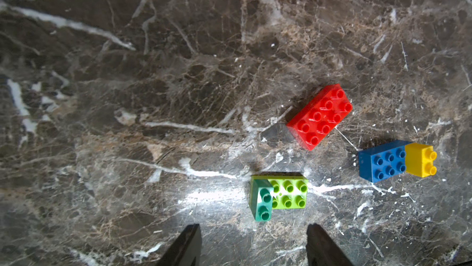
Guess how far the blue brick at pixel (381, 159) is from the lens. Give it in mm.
203mm

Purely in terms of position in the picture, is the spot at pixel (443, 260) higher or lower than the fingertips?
lower

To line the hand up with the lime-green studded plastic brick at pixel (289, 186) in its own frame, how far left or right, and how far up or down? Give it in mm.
40mm to the right, 49mm down

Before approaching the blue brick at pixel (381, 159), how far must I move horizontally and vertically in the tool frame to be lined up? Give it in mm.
147mm to the right, 30mm down

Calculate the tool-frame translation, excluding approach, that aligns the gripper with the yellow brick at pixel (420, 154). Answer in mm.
186mm to the right, 22mm down

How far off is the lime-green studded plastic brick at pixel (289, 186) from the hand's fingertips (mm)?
106mm

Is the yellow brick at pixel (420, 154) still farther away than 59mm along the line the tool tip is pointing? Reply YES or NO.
YES

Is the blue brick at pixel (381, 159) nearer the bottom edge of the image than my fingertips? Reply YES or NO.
NO

